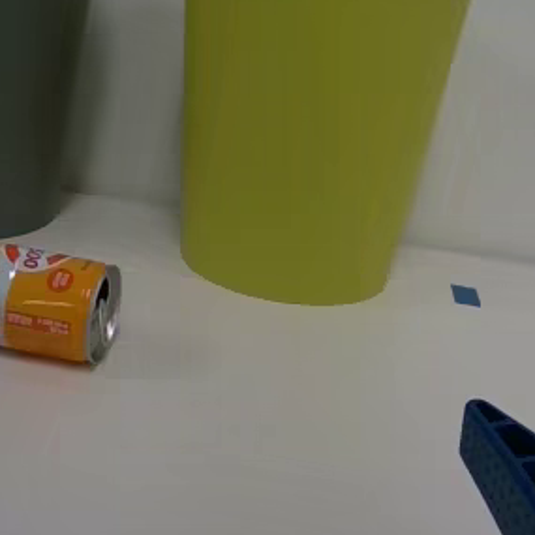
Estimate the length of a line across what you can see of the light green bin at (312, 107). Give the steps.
Actual size ≈ 16.6 cm
Opposite edges: (184, 111), (430, 130)
Size in pixels = √((430 − 184)² + (130 − 111)²) = 247 px
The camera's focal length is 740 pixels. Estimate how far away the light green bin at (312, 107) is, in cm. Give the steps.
Distance from the camera = focal length × actual size ÷ size in pixels = 740 × 16.6 ÷ 247 = 49.7 cm
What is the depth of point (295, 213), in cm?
47.8
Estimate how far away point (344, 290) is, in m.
0.503
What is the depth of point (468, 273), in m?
0.599
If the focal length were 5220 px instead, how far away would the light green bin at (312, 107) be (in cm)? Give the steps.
Distance from the camera = focal length × actual size ÷ size in pixels = 5220 × 16.6 ÷ 247 = 350.8 cm
